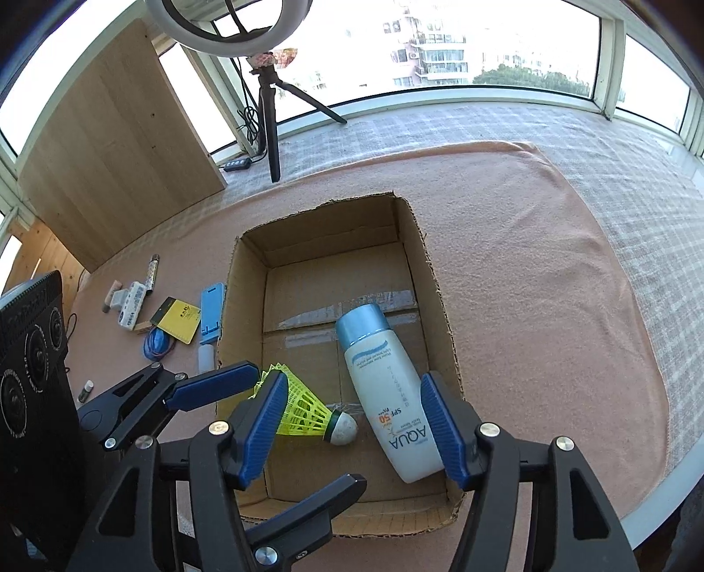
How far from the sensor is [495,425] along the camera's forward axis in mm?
74

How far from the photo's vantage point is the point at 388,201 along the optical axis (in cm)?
23.4

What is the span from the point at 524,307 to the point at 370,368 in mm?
156

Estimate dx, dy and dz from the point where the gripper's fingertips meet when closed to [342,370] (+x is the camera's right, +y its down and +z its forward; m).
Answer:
(-0.010, 0.020, 0.104)

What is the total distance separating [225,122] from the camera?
0.429 metres

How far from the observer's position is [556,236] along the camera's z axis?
9.33 inches

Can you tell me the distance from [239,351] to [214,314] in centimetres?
10.2

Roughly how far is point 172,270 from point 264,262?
0.205 m

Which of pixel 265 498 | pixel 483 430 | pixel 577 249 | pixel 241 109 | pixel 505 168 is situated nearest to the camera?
pixel 483 430

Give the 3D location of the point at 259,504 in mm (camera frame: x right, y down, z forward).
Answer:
(-77, 164, 170)

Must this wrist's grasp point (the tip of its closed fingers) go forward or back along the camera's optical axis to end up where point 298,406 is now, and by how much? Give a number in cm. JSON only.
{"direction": "forward", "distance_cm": 5.8}

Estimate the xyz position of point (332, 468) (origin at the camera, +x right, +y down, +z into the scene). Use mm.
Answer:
(-17, 135, 196)

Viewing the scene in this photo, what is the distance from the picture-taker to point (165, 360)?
29.3cm

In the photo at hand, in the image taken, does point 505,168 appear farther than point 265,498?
Yes

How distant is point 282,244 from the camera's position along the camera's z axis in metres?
0.273

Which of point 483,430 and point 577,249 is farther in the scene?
point 577,249

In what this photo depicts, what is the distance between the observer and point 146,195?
1.295 feet

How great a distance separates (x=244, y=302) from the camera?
0.805ft

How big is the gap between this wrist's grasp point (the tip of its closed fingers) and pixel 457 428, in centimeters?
6.2

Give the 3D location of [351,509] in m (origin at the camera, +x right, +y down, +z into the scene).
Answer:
(-0.001, 0.158, 0.168)

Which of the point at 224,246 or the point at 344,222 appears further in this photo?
the point at 224,246

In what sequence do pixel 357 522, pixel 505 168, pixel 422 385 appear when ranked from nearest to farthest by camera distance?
pixel 422 385
pixel 357 522
pixel 505 168

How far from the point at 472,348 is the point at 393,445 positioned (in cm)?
10.8

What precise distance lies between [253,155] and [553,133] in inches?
23.23

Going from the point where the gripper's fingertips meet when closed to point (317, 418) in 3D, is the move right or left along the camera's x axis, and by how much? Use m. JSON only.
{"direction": "left", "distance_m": 0.027}

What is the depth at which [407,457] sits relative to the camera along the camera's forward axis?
16.3cm

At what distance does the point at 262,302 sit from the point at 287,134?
0.382m
